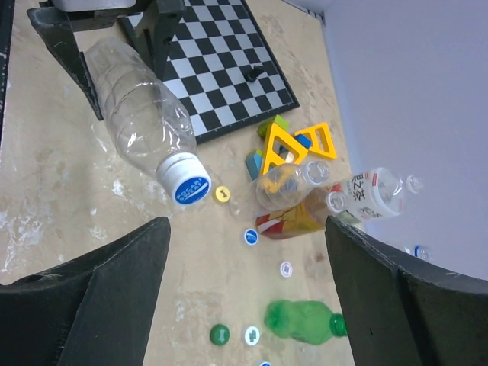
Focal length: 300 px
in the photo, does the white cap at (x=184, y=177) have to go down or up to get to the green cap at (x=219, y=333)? down
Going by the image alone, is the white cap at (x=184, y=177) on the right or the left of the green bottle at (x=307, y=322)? left
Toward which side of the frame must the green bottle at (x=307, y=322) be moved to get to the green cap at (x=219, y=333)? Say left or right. left
